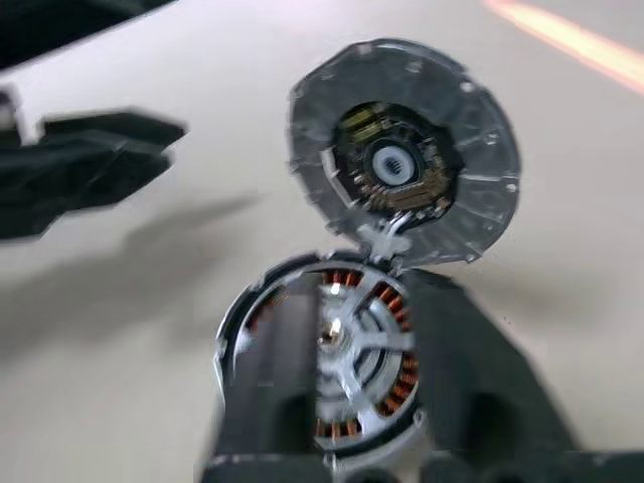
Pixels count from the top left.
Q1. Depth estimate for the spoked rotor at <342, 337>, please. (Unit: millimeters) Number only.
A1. 136

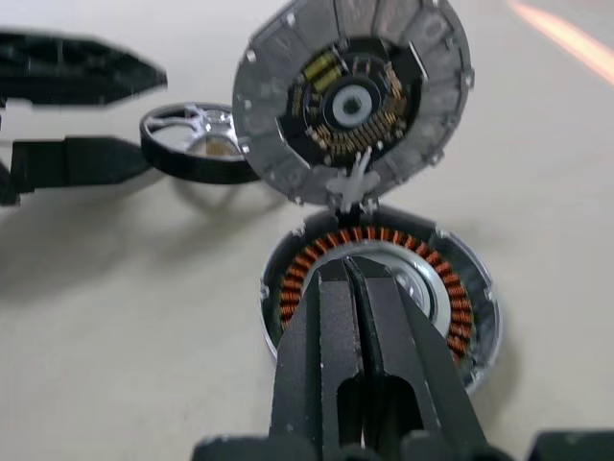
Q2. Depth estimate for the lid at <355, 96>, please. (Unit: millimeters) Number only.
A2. 141

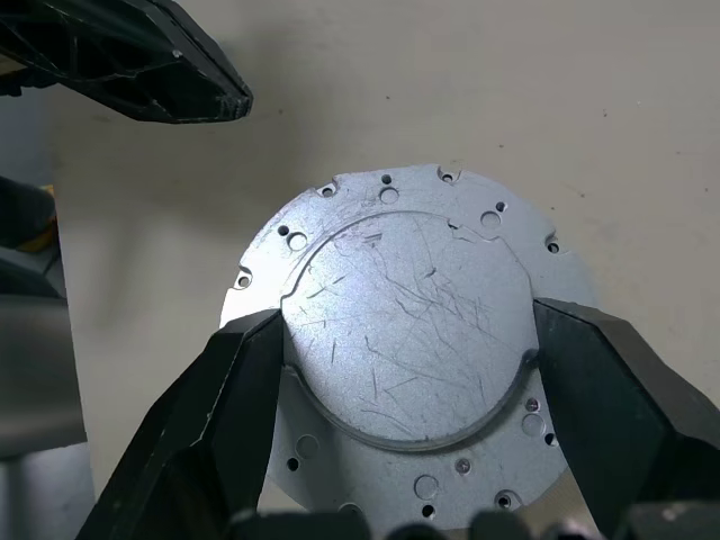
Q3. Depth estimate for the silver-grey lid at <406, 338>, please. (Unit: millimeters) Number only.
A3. 93

